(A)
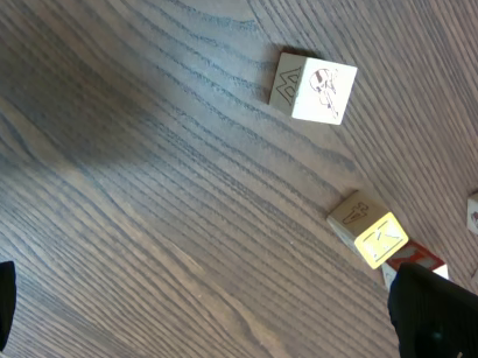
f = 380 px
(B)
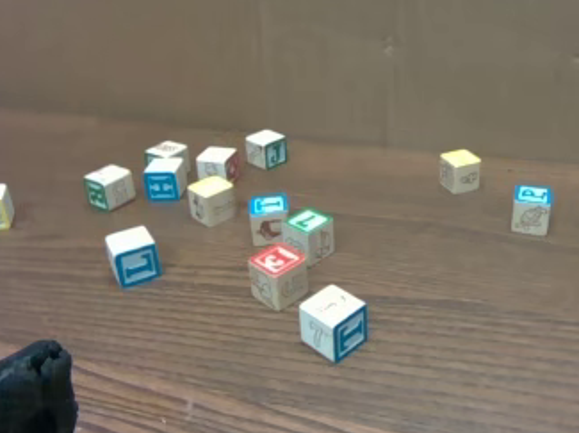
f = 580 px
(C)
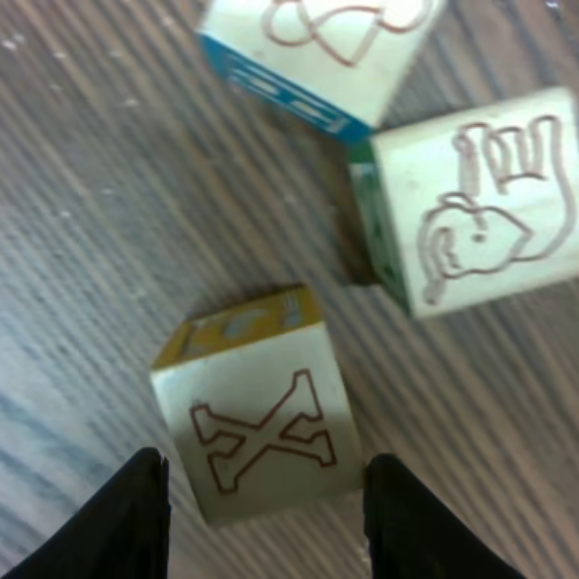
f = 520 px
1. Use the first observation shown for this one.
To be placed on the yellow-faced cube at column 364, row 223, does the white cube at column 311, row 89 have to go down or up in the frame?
down
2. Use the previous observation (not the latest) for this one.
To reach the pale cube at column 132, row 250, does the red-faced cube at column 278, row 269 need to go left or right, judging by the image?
left
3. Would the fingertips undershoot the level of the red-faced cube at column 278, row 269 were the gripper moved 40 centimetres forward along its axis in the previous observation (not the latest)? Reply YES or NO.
NO
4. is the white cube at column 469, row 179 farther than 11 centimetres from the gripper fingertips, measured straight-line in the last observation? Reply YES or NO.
NO
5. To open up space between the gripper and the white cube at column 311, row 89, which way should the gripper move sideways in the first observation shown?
left
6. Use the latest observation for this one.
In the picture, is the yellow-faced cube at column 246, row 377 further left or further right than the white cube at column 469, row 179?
left
